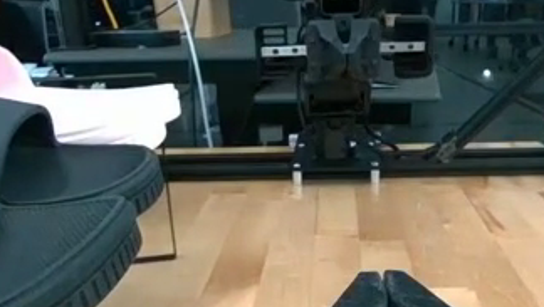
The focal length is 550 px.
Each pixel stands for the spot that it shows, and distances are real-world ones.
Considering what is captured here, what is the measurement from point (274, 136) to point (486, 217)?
0.577 metres

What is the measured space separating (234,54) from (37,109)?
879 mm

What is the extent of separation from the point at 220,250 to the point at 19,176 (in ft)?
1.107

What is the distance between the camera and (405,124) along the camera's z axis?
1.023m

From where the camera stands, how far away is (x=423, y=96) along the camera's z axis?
101.7 cm

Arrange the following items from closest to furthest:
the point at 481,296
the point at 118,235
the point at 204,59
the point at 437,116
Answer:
the point at 118,235
the point at 481,296
the point at 437,116
the point at 204,59

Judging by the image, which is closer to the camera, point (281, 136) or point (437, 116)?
point (437, 116)

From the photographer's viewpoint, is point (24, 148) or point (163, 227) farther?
point (163, 227)

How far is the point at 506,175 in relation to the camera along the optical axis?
736mm

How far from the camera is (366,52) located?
0.546 metres

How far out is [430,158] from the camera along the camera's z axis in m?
0.752

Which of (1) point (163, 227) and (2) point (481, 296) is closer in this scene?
(2) point (481, 296)

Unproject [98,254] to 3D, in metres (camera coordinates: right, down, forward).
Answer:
(-0.049, 0.029, 0.159)

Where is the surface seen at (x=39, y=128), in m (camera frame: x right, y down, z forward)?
(-0.113, -0.011, 0.281)

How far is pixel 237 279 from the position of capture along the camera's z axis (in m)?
0.495

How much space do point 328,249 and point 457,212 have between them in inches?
7.04

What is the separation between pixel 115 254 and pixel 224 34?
1251mm

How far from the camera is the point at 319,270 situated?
1.646 feet

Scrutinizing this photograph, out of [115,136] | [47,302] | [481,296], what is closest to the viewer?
[47,302]

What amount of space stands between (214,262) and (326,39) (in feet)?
0.808

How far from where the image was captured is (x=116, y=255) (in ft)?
0.551

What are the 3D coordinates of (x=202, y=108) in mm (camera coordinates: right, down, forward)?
(-136, -89, 1132)

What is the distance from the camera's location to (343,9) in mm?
584
